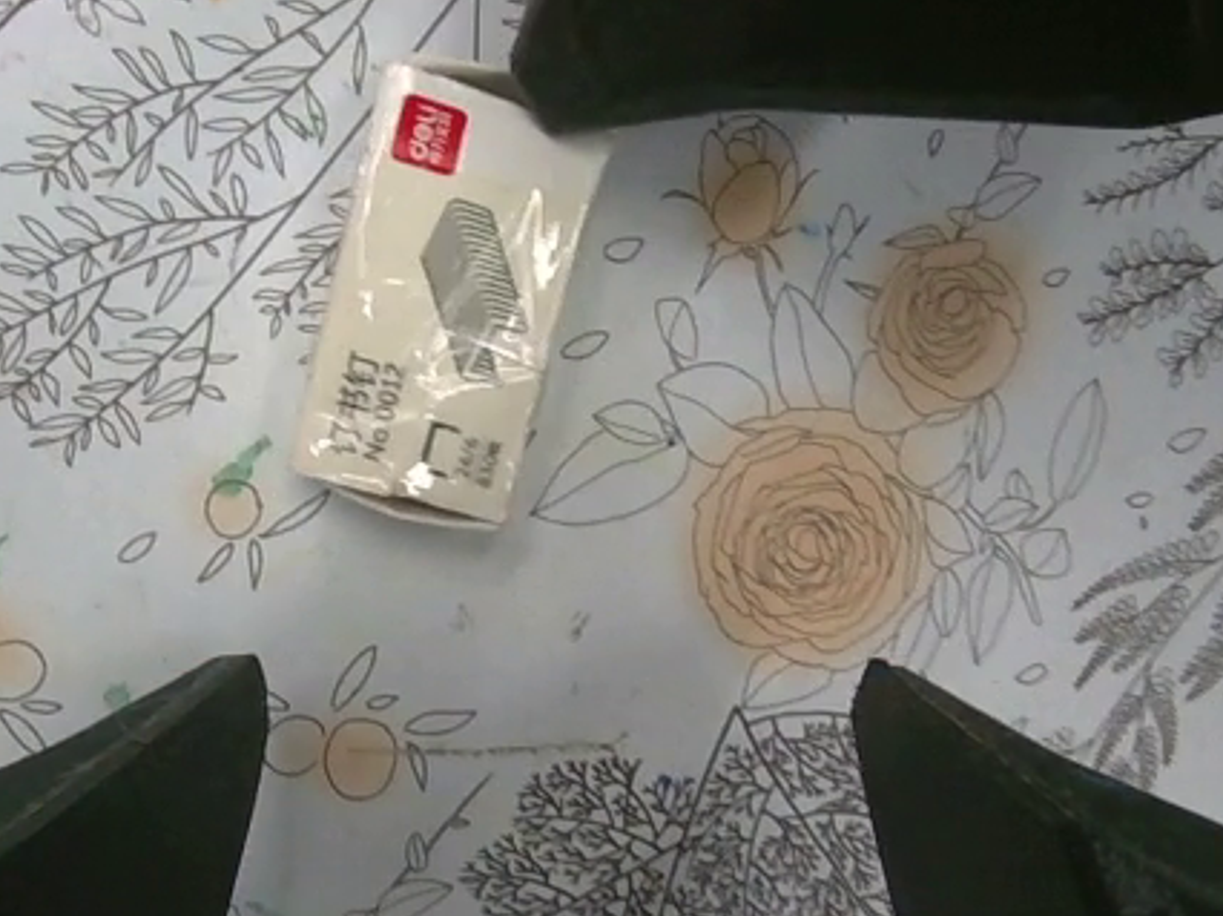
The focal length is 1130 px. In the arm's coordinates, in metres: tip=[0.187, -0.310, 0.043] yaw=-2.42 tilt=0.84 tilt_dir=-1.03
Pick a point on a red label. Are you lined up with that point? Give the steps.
Red label: at (432, 127)
Going straight down, the gripper lands at: (532, 661)
Offset right in the picture ≈ -0.017 m
Offset up in the picture ≈ 0.073 m
Picture right, in the arm's axes = (cos(yaw), sin(yaw)) = (cos(-2.42), sin(-2.42)) = (-0.751, -0.661)
Picture up, in the arm's axes = (-sin(yaw), cos(yaw)) = (0.661, -0.751)
Move = offset right · picture right + offset up · picture up = -0.017 · (-0.751, -0.661) + 0.073 · (0.661, -0.751) = (0.061, -0.044) m
Goal = tip + move = (0.187, -0.310) + (0.061, -0.044) = (0.248, -0.354) m
Length of the move = √(0.061² + (-0.044)²) = 0.075 m
Lined up (within 0.02 m)? 0.075 ≥ 0.02, so no
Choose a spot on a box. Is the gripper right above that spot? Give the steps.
Box: at (469, 199)
Going straight down, the gripper lands at: (532, 661)
Offset right in the picture ≈ -0.012 m
Offset up in the picture ≈ 0.064 m
Picture right, in the arm's axes = (cos(yaw), sin(yaw)) = (cos(-2.42), sin(-2.42)) = (-0.751, -0.661)
Picture up, in the arm's axes = (-sin(yaw), cos(yaw)) = (0.661, -0.751)
Move = offset right · picture right + offset up · picture up = -0.012 · (-0.751, -0.661) + 0.064 · (0.661, -0.751) = (0.051, -0.040) m
Goal = tip + move = (0.187, -0.310) + (0.051, -0.040) = (0.238, -0.350) m
Length of the move = √(0.051² + (-0.040)²) = 0.065 m
Lined up (within 0.02 m)? 0.065 ≥ 0.02, so no
